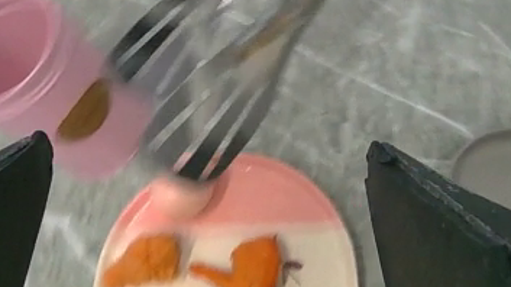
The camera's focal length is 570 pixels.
Input: Horizontal alignment with the plate at <265, 197> requires moving which way, left or right?
Output: Right
Input: Estimate the distance between the fingertips and the pink cup at <18, 64>. [centimeters]
Output: Approx. 39.1cm
Input: Estimate how much forward motion is left before the fingertips come level with the plate at <265, 197>. [centimeters]
Output: Approx. 13.8cm
